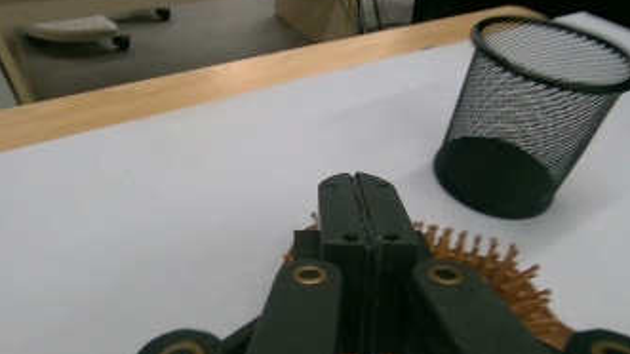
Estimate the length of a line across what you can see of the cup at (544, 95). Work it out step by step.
True size ≈ 12.4 cm
Endpoints: (508, 218), (566, 25)
Size in the image = √((566 − 508)² + (218 − 25)²) = 202 px
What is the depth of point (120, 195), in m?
0.258
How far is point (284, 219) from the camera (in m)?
0.251
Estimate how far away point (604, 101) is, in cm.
20.7
